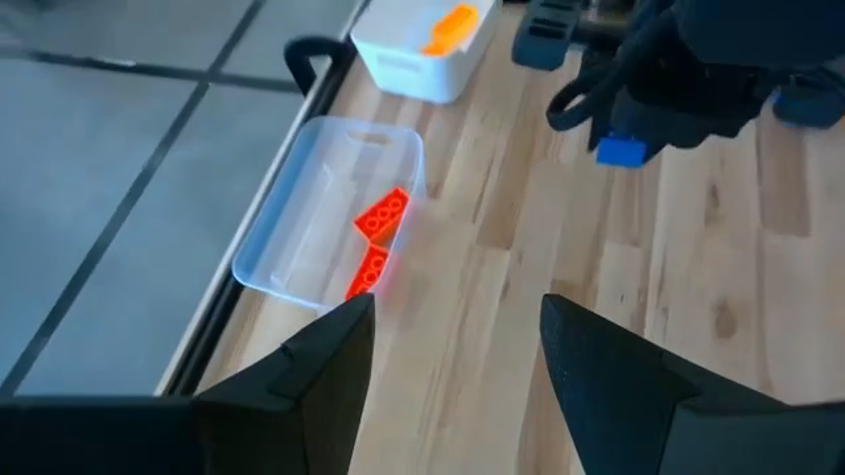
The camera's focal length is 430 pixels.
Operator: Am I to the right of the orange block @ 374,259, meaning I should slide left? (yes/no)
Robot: yes
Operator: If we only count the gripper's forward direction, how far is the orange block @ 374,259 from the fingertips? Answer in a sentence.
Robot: Measured along the approach axis, the fingertips are short of the orange block @ 374,259 by 30.0 cm.
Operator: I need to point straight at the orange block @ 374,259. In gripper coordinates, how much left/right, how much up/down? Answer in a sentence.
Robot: The sideways and vertical offset from the gripper's axis to the orange block @ 374,259 is 6.2 cm left and 10.7 cm down.
